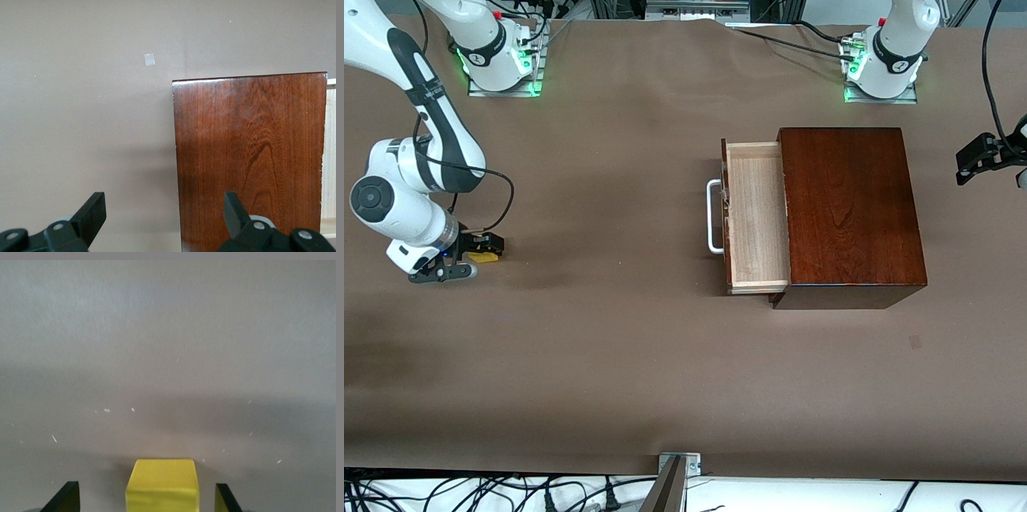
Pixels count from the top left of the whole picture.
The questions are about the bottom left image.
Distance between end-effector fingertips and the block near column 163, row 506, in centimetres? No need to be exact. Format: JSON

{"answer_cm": 2}

